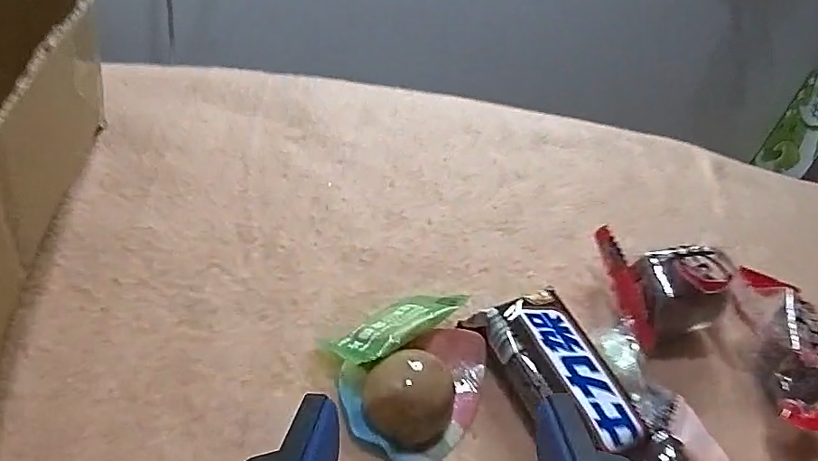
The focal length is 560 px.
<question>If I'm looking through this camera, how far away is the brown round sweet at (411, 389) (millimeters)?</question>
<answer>Around 149 mm.</answer>
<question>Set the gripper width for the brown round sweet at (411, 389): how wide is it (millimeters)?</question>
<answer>The brown round sweet at (411, 389): about 25 mm.</answer>
